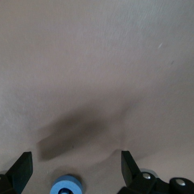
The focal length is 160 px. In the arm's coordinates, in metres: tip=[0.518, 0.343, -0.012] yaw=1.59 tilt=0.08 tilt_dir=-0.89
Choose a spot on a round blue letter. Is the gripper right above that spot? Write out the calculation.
Round blue letter: pixel (66, 186)
Going straight down, the gripper lands at: (76, 154)
Error right in the image ~ -0.010 m
Error up in the image ~ -0.028 m
Image right, in the arm's axes = (cos(yaw), sin(yaw)) = (cos(1.59), sin(1.59)) = (-0.019, 1.000)
Image up, in the arm's axes = (-sin(yaw), cos(yaw)) = (-1.000, -0.019)
Move = error right * image right + error up * image up = -0.010 * (-0.019, 1.000) + (-0.028) * (-1.000, -0.019) = (0.028, -0.009) m
Target = tip + move = (0.518, 0.343) + (0.028, -0.009) = (0.546, 0.334) m
Distance to move = sqrt(0.028**2 + (-0.009)**2) = 0.029 m
Lined up (within 0.02 m)? 0.029 >= 0.02, so no
